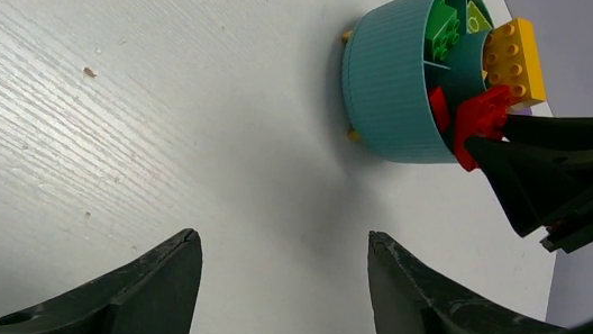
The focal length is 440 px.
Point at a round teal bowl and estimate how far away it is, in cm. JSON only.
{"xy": [389, 73], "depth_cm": 33.2}
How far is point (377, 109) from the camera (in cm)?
34.8
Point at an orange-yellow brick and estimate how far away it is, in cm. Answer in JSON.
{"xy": [511, 60], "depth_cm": 33.0}
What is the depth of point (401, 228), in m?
0.466
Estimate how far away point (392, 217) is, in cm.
45.6
